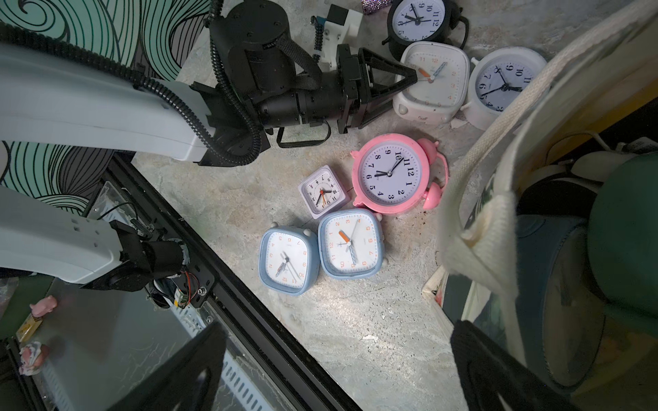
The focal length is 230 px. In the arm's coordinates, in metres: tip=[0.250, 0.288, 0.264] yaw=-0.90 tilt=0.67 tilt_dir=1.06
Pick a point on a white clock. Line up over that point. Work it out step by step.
White clock: at (428, 103)
Where the gripper would land: (385, 267)
Offset right in the picture ≈ 0.062 m
Offset up in the picture ≈ 0.204 m
Picture right, in the arm's axes = (cos(yaw), sin(yaw)) = (cos(-0.90), sin(-0.90)) = (0.622, -0.783)
Picture up, in the arm's axes = (-sin(yaw), cos(yaw)) = (0.783, 0.622)
Move = offset right × picture right + offset up × picture up = 0.062 × (0.622, -0.783) + 0.204 × (0.783, 0.622) = (0.198, 0.078) m
Target = tip + move = (0.250, 0.288) + (0.198, 0.078) = (0.448, 0.366) m
Distance to move = √(0.198² + 0.078²) = 0.213 m
Lined up already (within 0.02 m)? 0.213 ≥ 0.02, so no
